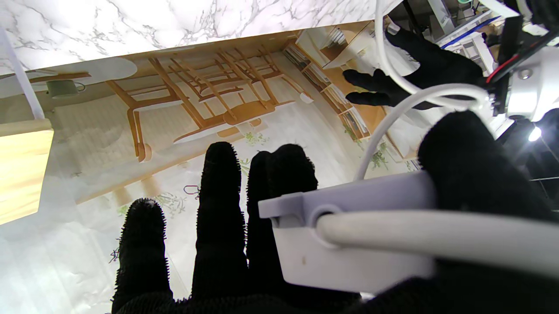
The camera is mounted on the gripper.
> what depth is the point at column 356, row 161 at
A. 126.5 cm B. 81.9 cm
B. 81.9 cm
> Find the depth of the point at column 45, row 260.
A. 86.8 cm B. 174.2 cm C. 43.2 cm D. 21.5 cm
C. 43.2 cm
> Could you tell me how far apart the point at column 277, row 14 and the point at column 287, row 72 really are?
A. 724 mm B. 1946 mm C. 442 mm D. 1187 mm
C. 442 mm
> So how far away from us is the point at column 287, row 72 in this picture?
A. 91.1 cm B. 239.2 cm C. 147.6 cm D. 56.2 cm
A. 91.1 cm
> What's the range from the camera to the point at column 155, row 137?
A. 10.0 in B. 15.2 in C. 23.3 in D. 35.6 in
C. 23.3 in
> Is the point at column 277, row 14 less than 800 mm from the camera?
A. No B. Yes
B. Yes
